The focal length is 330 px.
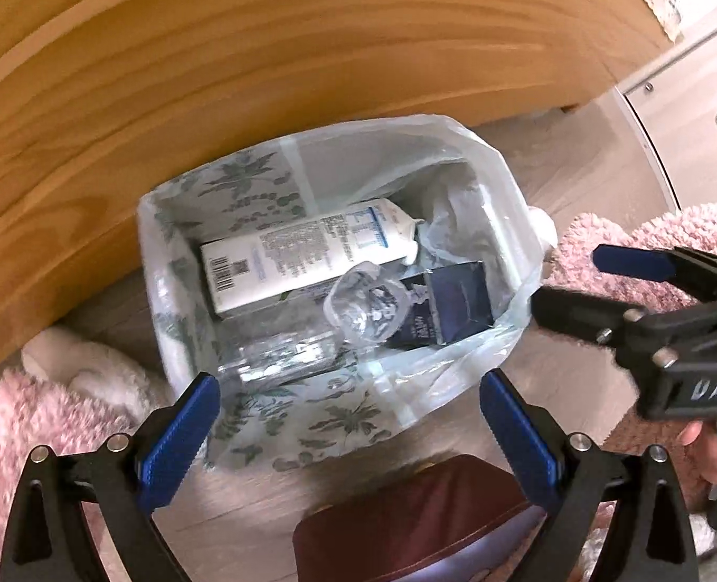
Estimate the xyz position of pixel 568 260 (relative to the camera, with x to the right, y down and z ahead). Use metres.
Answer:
(0.225, -0.031, 0.296)

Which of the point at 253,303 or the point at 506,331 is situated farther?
the point at 253,303

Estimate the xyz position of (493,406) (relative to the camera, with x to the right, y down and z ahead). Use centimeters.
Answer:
(4.7, 4.0, 10.1)

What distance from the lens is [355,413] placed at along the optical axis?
23.2cm

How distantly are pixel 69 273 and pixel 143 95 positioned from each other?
0.193 m

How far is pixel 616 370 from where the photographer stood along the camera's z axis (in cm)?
52.6

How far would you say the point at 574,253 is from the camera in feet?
0.961

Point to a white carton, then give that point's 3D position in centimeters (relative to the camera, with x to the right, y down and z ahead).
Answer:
(300,256), at (-5.4, -3.2, 30.1)

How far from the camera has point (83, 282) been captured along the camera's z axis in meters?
0.230

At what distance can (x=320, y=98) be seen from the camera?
0.190 meters

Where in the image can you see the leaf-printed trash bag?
(300, 420)

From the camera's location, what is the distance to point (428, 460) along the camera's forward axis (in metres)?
0.407

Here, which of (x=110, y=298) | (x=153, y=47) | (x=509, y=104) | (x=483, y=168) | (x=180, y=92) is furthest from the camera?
(x=509, y=104)

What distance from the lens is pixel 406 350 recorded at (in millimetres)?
297

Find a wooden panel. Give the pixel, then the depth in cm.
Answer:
(247, 45), 11.2 cm

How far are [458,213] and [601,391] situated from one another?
542 mm

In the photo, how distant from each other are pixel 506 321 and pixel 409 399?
10.5 cm

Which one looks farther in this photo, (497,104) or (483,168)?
(497,104)

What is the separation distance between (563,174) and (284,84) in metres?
0.635

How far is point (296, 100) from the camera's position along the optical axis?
0.179 m
